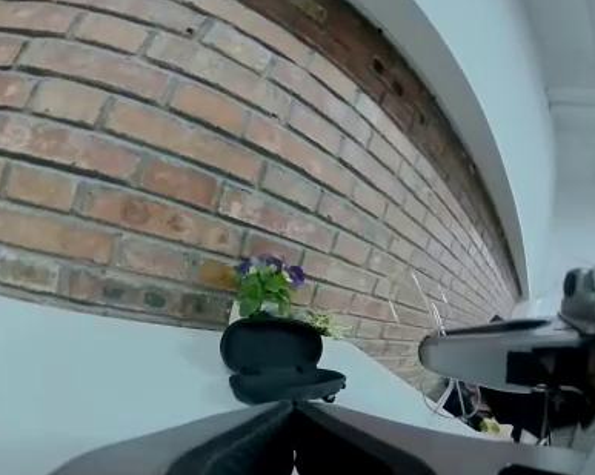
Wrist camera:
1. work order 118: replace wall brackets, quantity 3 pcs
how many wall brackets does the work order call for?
3 pcs
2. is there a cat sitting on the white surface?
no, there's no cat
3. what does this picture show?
a gripper reaches toward an open dark case on a white surface, with a purple-flowered plant behind it and a brick wall in the background.
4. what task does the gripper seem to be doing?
maybe opening or closing the dark case
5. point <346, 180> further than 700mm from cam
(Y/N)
N
